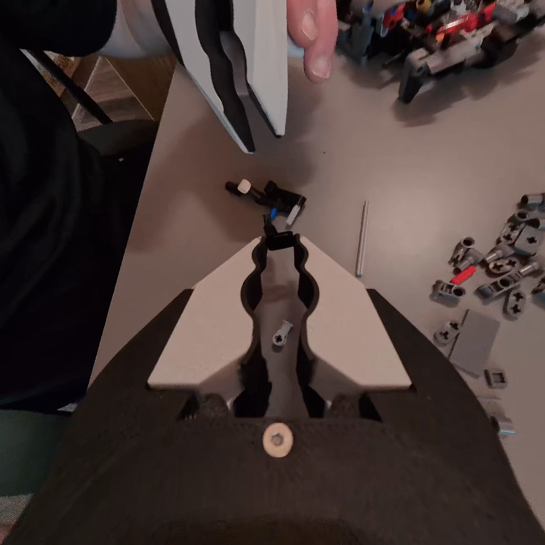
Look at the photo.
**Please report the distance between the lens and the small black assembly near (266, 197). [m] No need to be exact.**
Close to 0.20 m.

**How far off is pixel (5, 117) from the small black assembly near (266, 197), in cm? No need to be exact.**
They're about 23 cm apart.

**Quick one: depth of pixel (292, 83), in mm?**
Maybe 243 mm.

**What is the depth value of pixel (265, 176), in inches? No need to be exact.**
Estimated at 8 in.

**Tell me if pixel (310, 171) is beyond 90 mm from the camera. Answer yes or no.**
Yes

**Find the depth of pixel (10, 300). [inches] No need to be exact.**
The depth is 9 in.

